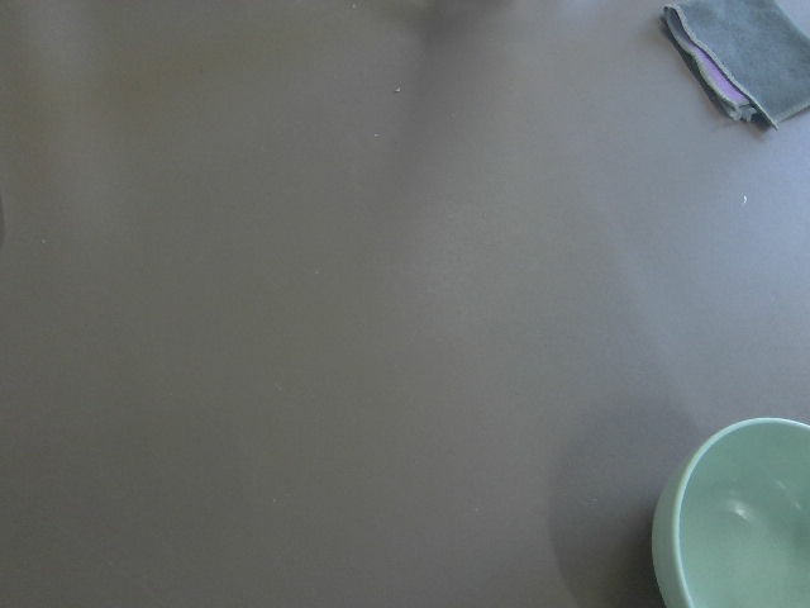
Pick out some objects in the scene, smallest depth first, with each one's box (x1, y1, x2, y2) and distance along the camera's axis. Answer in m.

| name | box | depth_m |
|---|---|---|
| light green bowl | [653, 418, 810, 608] | 0.324 |
| gray cloth | [664, 0, 810, 127] | 0.496 |

